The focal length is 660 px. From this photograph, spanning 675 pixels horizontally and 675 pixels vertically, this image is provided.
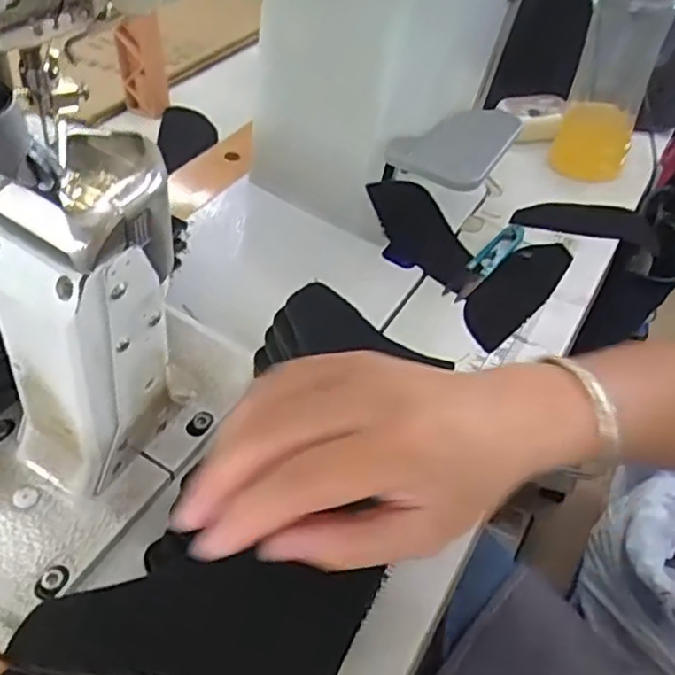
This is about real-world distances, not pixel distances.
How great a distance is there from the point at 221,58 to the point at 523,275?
0.448 metres

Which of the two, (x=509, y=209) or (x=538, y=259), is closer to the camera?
(x=538, y=259)

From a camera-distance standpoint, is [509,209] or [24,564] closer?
[24,564]

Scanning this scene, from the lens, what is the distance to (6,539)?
33.1cm

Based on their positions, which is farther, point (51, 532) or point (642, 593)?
point (642, 593)

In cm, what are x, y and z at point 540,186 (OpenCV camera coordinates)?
(18.9, -14.1, 61.6)

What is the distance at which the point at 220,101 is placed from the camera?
70.3 cm

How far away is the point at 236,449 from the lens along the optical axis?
0.740ft

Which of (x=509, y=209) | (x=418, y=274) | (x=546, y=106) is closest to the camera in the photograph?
(x=418, y=274)

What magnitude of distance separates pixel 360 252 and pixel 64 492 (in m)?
0.289

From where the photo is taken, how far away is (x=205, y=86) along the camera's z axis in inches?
28.18

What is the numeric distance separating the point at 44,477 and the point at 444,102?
40.05 inches

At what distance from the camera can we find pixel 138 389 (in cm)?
32.8

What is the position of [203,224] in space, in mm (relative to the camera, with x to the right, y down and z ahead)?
(-107, -90, 529)

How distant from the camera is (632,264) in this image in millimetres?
586

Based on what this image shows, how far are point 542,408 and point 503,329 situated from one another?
22.0 cm

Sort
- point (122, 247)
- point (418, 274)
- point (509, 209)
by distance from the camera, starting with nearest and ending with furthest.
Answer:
point (122, 247)
point (418, 274)
point (509, 209)

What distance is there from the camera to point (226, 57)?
748 mm

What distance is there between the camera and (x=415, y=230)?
53.4 centimetres

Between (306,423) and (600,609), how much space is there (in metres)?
0.456

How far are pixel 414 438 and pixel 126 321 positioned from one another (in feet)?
0.472

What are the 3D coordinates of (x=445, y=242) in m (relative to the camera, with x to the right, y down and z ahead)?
(0.088, -0.078, 0.541)

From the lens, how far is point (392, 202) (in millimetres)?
519
